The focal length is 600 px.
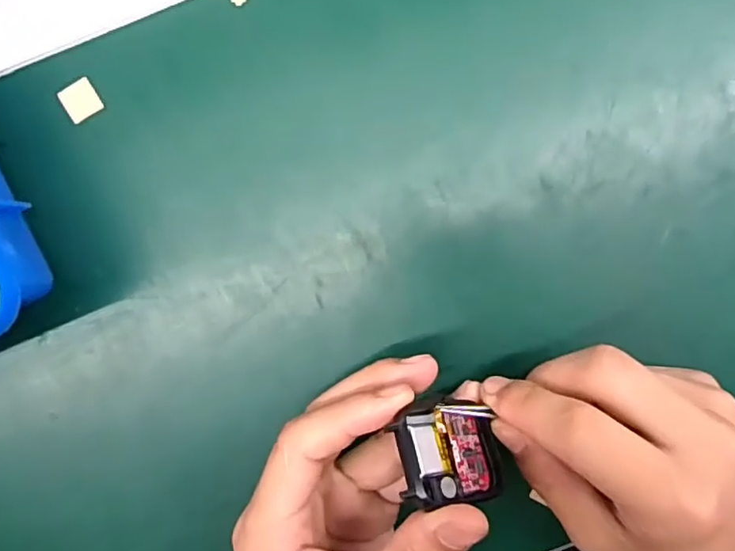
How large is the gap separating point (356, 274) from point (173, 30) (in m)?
0.136

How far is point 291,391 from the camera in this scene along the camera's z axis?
0.284 metres

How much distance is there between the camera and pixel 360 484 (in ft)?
0.810

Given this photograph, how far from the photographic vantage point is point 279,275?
27.9 cm

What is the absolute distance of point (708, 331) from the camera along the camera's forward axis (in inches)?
10.49

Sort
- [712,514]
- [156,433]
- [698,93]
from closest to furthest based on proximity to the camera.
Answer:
[712,514] < [698,93] < [156,433]

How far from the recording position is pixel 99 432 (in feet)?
0.951

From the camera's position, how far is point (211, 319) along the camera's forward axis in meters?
0.283

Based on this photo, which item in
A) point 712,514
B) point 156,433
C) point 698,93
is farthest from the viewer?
point 156,433

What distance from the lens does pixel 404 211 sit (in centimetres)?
27.4

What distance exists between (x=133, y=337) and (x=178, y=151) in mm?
88

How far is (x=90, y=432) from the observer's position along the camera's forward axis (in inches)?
11.41

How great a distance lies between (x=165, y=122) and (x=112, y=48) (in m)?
0.039

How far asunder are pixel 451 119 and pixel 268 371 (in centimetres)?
14.5

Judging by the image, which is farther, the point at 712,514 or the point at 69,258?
the point at 69,258

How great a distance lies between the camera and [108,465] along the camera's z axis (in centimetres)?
29.1

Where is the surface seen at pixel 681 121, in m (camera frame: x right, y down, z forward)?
(0.144, -0.071, 0.263)

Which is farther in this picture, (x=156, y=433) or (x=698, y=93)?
(x=156, y=433)

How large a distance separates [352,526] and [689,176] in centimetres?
21.4

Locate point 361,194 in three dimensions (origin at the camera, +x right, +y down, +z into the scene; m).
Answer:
(-0.002, -0.037, 0.275)

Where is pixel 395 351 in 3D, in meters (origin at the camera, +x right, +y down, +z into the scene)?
(0.013, 0.035, 0.278)

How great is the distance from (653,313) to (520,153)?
96 millimetres
